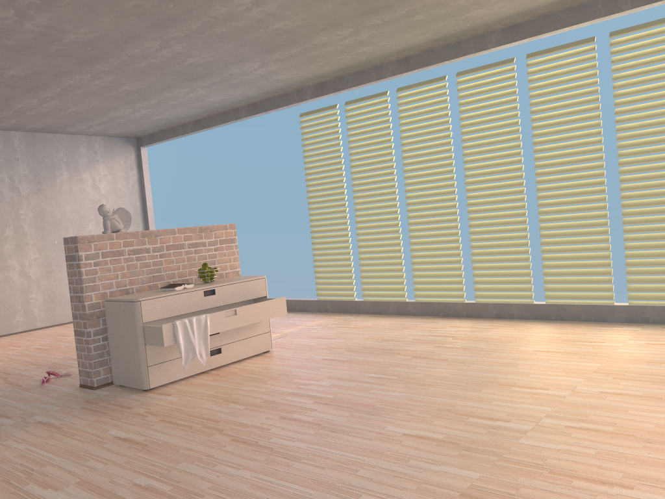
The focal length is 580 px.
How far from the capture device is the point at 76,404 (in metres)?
3.62

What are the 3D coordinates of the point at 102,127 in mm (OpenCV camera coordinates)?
(-2938, -1558, 7370)

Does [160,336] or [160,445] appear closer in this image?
[160,445]

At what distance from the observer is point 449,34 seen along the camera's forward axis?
4.85 metres

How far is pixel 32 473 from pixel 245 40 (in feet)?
11.0

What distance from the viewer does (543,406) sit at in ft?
9.18

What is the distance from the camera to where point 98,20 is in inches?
151

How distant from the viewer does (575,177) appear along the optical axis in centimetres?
461

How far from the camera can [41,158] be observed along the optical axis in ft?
24.0

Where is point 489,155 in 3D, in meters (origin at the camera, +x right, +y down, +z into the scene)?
(1.38, -0.82, 5.06)

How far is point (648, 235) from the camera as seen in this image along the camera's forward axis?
14.2ft

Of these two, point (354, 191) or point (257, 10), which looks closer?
point (257, 10)

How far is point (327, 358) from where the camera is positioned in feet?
13.8

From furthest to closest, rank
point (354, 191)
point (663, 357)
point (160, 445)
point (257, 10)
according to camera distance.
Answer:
point (354, 191) → point (257, 10) → point (663, 357) → point (160, 445)

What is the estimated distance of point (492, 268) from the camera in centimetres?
512

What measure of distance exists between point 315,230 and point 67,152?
3654 millimetres

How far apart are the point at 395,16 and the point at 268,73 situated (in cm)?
166

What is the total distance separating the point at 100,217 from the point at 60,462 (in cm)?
576

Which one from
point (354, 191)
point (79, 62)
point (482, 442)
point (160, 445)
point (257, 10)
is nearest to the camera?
point (482, 442)

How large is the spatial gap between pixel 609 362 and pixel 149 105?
5.25 metres

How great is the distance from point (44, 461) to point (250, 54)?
3496 millimetres

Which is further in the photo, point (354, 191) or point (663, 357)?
point (354, 191)

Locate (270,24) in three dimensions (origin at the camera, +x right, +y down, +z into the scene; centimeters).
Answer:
(-45, -165, 422)
